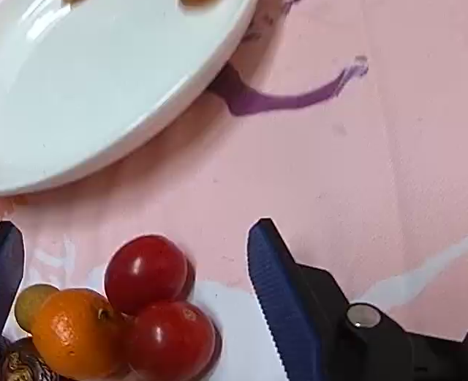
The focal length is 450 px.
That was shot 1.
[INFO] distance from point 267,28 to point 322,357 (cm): 18.1
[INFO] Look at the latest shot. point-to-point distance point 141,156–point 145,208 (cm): 2.9
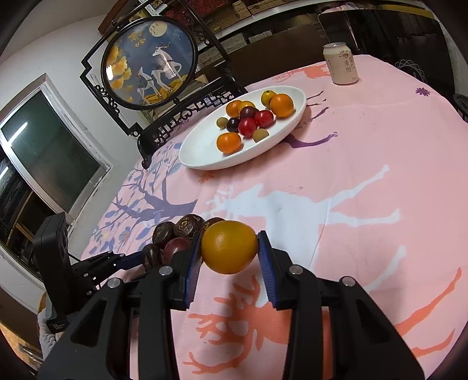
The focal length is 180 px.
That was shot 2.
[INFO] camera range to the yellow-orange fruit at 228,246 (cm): 10.7
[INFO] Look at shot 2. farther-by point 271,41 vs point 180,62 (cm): 38.2
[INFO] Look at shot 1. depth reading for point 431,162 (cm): 15.5
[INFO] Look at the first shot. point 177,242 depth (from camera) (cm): 18.7
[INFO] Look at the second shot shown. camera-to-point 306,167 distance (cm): 19.5
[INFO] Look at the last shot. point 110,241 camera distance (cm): 34.2
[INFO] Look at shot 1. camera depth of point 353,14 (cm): 20.1
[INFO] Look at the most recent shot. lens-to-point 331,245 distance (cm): 12.5
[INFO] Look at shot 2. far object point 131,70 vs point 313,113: point 131,70
